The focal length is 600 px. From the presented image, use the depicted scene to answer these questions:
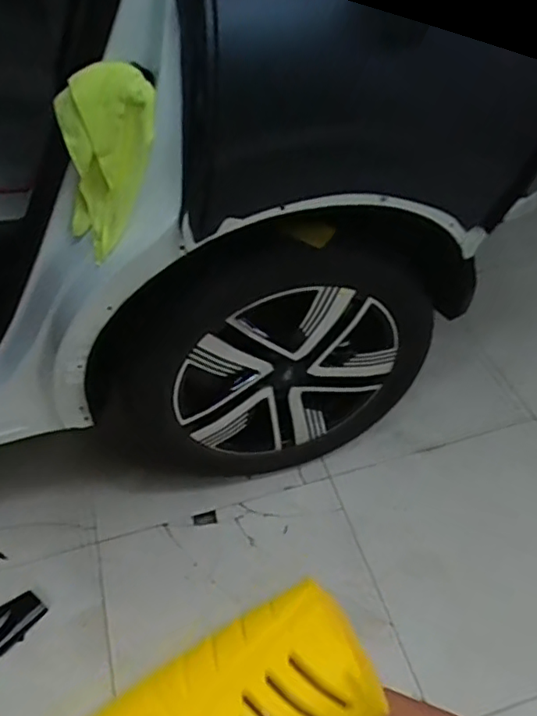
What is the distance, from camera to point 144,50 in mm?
870

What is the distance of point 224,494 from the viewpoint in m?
1.50

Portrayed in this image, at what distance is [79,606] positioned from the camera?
4.418 ft

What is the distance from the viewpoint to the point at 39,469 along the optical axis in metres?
1.41

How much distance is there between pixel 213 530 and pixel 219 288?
2.199 ft

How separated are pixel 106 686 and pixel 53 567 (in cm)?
31.0

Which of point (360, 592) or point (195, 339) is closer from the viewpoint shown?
point (195, 339)

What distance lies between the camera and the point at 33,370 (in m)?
1.17

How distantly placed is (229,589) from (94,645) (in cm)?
31.2

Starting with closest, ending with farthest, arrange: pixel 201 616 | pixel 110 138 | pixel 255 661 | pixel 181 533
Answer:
pixel 255 661 → pixel 110 138 → pixel 201 616 → pixel 181 533

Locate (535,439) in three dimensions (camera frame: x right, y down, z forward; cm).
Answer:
(66.9, 20.5, 150.1)

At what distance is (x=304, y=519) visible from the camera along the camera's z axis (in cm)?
151.1

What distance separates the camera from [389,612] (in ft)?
4.32

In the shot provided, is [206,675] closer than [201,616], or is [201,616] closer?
[206,675]

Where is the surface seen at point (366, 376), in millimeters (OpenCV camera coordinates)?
(227, 43, 1389)

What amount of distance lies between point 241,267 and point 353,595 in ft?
2.58

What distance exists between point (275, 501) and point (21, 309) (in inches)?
30.19

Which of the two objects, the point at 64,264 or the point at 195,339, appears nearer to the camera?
the point at 64,264

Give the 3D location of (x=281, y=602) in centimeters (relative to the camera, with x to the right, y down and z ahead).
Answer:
(0.6, 11.9, 29.1)

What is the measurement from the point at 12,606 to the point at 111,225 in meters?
0.91

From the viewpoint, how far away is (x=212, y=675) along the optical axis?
0.889 ft

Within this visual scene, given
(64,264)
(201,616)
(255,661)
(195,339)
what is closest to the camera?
(255,661)

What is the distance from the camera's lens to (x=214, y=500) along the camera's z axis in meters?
1.50
